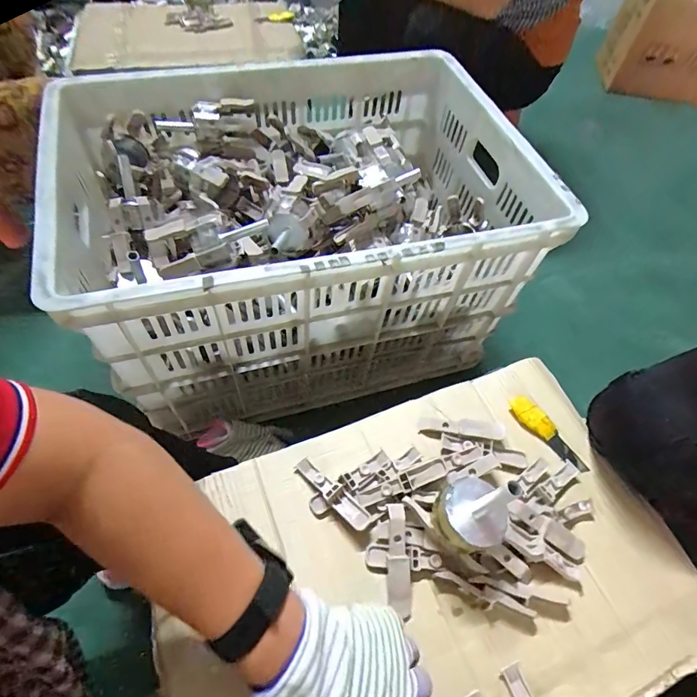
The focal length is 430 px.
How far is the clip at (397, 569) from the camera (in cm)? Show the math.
Edges: (399, 503), (399, 616)
Physical span: about 11.1 cm
Span in the image = 616 - 503 = 113 px
Distance from the camera = focal length * physical span / span in the image = 430 * 11.1 / 113 = 42.2 cm
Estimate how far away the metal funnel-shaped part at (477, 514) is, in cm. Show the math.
Edges: (439, 493), (521, 493)
Physical span: about 7.5 cm
Span in the image = 521 - 439 = 82 px
Distance from the camera = focal length * physical span / span in the image = 430 * 7.5 / 82 = 39.3 cm
